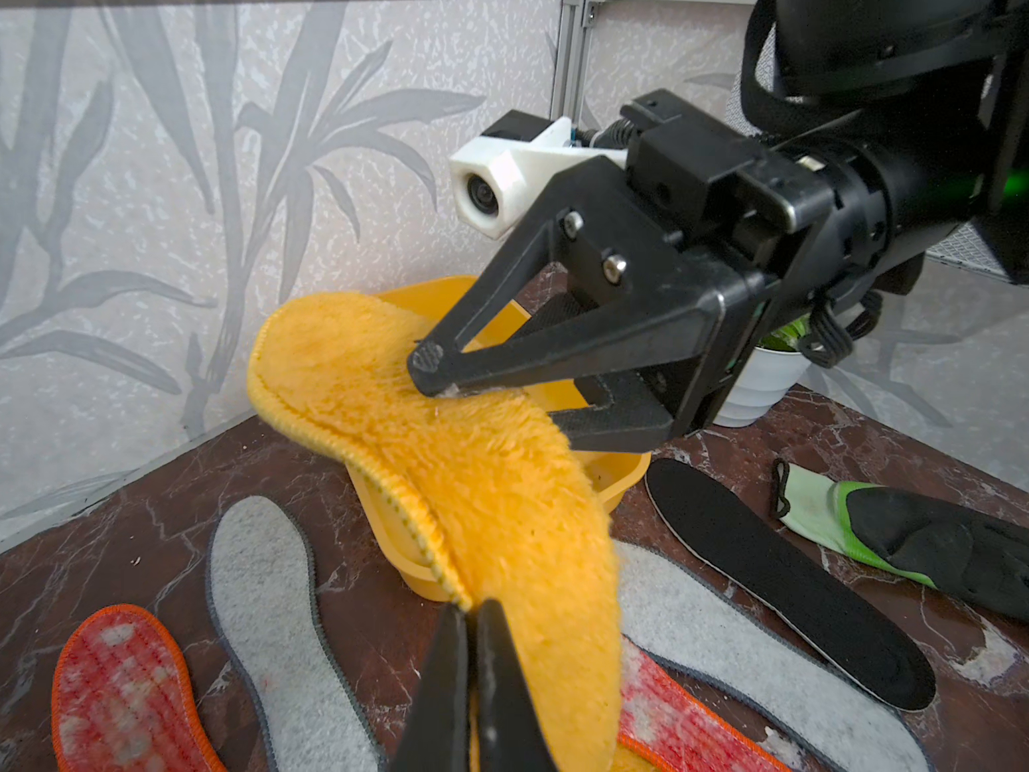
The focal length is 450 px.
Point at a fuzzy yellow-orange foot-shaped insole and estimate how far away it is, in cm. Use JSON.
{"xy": [475, 468], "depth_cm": 11.4}
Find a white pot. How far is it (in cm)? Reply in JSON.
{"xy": [775, 369], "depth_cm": 42.8}
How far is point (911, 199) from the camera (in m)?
0.136
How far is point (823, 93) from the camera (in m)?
0.141
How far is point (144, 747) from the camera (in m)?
0.284
